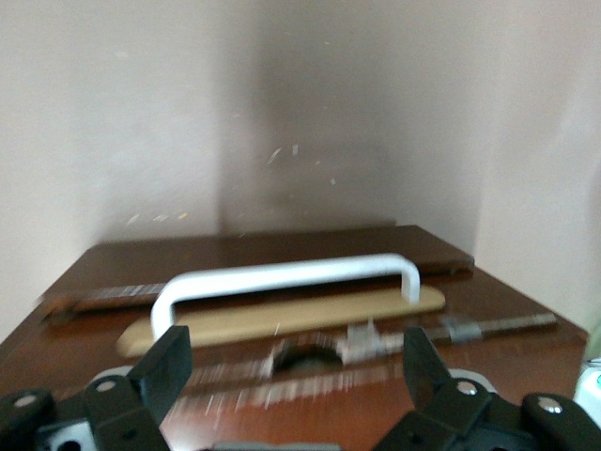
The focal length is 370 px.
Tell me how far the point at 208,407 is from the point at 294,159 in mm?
243

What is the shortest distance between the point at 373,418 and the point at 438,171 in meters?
0.281

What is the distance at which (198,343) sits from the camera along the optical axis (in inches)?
8.03

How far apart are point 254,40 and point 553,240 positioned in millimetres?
428

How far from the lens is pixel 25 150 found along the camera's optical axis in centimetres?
30.4

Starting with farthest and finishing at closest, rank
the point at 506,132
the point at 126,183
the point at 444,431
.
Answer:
1. the point at 506,132
2. the point at 126,183
3. the point at 444,431

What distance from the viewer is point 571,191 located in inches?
17.49

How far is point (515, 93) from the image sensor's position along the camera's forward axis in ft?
1.278

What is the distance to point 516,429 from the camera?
89 mm

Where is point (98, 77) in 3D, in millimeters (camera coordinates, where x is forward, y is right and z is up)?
(300, -171, 126)

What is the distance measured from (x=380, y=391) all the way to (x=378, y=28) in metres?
0.313

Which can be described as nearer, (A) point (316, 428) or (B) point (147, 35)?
(A) point (316, 428)

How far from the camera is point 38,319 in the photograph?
22.7cm

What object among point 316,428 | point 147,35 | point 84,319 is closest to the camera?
point 316,428

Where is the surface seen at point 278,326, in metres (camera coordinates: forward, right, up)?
(0.216, -0.015, -0.057)

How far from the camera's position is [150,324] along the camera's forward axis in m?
0.224

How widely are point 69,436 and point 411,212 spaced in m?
0.367

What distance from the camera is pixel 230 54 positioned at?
317mm

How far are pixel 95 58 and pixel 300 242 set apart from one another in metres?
0.232

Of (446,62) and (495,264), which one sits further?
(495,264)

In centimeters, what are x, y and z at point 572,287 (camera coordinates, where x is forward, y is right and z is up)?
(49.2, 36.7, -8.0)

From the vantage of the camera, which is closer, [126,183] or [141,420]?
[141,420]

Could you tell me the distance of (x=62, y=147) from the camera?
30.9cm
